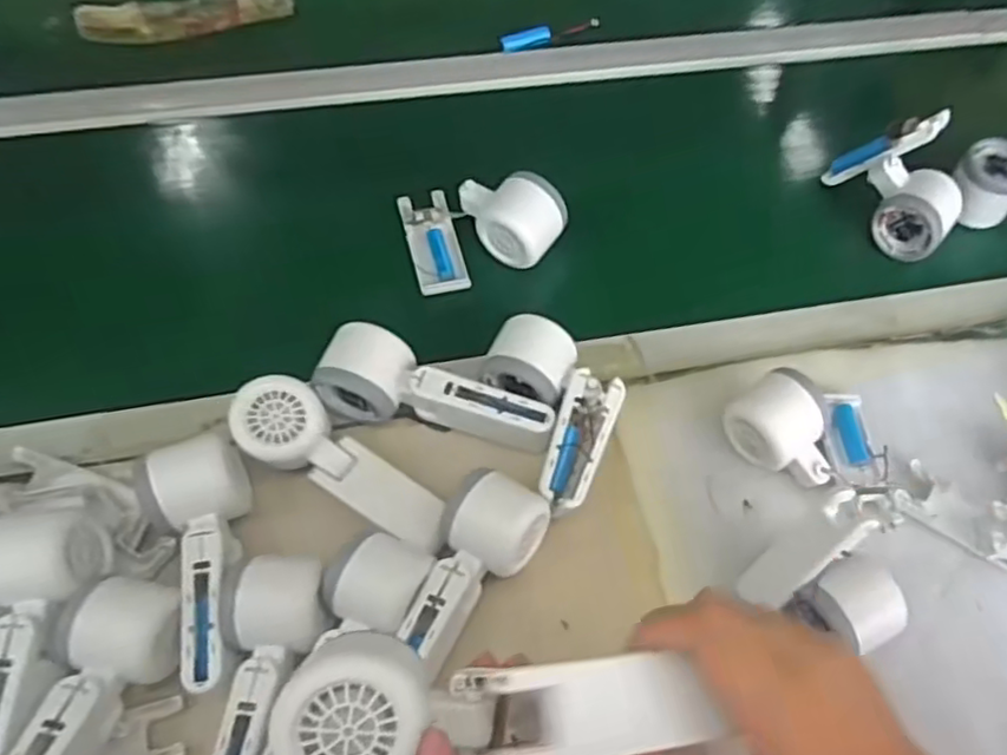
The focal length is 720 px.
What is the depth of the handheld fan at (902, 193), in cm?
63.2
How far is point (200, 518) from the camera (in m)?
0.431
